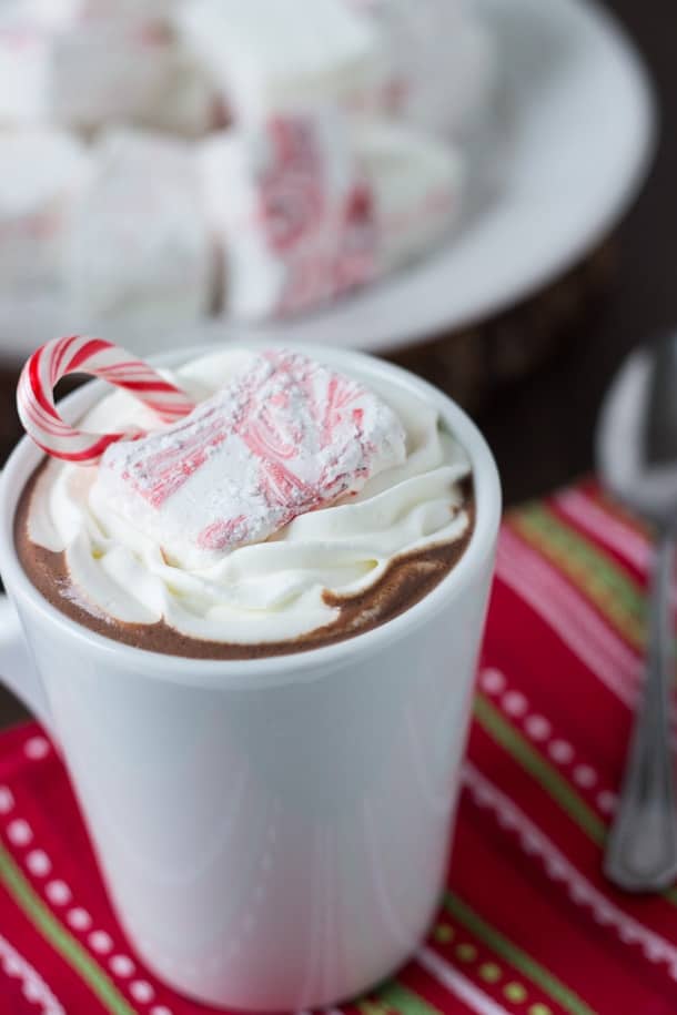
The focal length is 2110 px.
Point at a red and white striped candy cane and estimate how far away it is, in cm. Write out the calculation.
Pixel: (101, 368)
Edges: (17, 402), (179, 388)
Size in pixels = √((179 − 17)² + (402 − 388)²) = 163 px
Physical size ≈ 2.8 cm
Distance from the camera = focal length × physical size / size in pixels = 2110 × 2.8 / 163 = 36.2 cm
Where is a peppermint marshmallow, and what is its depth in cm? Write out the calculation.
Pixel: (250, 459)
Edges: (114, 513), (387, 406)
Size in pixels = √((387 − 114)² + (513 − 406)²) = 293 px
Physical size ≈ 5.0 cm
Distance from the camera = focal length × physical size / size in pixels = 2110 × 5.0 / 293 = 36.0 cm
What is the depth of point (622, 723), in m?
0.474
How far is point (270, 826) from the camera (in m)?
0.372
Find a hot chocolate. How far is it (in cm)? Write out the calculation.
Pixel: (265, 571)
Edges: (26, 565), (472, 511)
Size in pixels = √((472 − 26)² + (565 − 511)²) = 449 px
Physical size ≈ 7.5 cm
Distance from the camera = focal length × physical size / size in pixels = 2110 × 7.5 / 449 = 35.2 cm
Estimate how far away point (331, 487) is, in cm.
35.6
